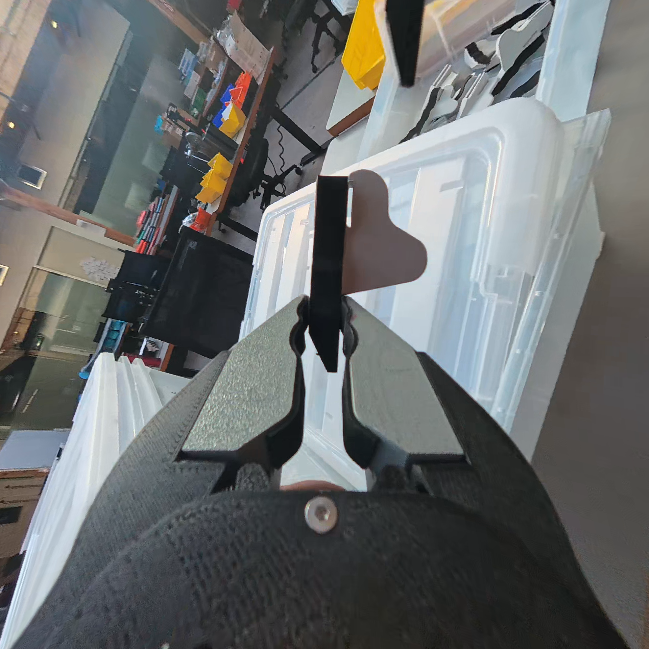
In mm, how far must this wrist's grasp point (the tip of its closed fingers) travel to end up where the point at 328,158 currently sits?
886

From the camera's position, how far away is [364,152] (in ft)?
1.950

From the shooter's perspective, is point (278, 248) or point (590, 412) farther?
point (278, 248)

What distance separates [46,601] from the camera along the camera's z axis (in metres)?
0.043

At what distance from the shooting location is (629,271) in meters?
0.291

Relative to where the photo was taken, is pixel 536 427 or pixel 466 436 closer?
pixel 466 436

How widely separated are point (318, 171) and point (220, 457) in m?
2.805

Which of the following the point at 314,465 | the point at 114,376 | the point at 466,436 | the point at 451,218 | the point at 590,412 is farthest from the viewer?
the point at 114,376

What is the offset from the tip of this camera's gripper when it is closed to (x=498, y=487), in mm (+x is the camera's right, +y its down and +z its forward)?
(37, 49, -95)

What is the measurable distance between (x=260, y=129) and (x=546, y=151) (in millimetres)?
2337

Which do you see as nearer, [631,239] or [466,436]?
[466,436]

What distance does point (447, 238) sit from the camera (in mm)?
261

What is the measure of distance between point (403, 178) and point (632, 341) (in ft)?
0.948

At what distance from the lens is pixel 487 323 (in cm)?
22.7

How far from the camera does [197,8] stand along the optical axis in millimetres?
4654

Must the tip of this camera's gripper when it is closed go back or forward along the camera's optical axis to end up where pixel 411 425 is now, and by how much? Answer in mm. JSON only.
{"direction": "back", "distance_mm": 82}

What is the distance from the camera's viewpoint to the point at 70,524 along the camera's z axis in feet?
0.679

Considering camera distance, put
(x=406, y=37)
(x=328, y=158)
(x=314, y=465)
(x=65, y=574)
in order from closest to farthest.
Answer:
(x=65, y=574), (x=406, y=37), (x=314, y=465), (x=328, y=158)

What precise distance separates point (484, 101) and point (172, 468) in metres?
0.640

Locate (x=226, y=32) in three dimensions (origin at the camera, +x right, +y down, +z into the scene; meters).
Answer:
(-0.617, -1.850, 1.724)

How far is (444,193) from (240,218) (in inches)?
156.88

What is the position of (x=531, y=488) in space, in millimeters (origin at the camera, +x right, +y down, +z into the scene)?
(44, 35, 58)

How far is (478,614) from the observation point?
0.039m

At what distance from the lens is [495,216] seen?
0.220 meters

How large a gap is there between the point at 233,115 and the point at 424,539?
232.3 cm

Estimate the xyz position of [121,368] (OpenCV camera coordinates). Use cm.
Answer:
(-37.6, 8.2, 50.6)

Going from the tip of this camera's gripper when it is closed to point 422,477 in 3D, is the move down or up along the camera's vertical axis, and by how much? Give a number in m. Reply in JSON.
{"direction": "down", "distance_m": 0.049}
